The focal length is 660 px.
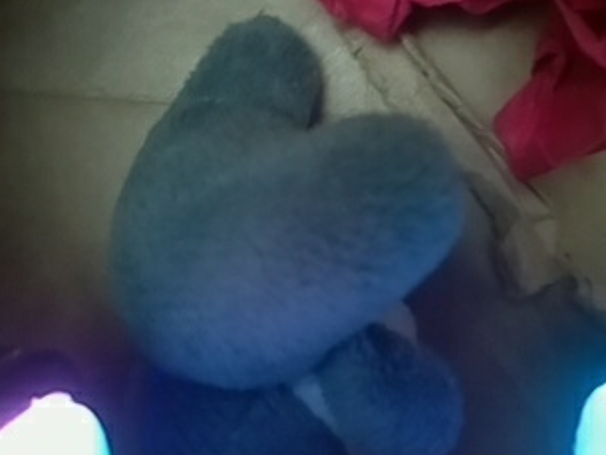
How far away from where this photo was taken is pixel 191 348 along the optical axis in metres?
0.069

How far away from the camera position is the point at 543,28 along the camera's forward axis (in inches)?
3.81

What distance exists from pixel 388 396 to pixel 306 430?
0.41 inches

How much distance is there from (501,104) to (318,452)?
0.187 ft

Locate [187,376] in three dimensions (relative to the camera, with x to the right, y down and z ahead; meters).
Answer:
(-0.013, 0.016, 0.074)

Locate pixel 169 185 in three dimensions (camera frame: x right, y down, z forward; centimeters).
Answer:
(-1.5, -0.4, 7.2)

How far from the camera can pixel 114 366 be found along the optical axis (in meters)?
0.110

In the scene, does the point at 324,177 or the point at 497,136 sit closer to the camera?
the point at 324,177

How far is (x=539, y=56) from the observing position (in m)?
0.090

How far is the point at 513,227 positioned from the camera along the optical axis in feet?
0.319

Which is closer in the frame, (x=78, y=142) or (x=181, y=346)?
(x=181, y=346)

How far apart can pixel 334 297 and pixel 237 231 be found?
1.1cm

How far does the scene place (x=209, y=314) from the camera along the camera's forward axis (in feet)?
0.218

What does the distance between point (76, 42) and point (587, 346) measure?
95mm

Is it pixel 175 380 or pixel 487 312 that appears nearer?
pixel 175 380

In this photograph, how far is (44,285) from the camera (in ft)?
0.360

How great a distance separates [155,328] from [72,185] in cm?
4.6

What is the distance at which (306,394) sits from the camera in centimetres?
7.5

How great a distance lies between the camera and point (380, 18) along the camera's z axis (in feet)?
0.285

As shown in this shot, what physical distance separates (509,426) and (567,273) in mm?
26

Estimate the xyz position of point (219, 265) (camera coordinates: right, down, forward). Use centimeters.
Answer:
(-0.8, 0.4, 6.5)
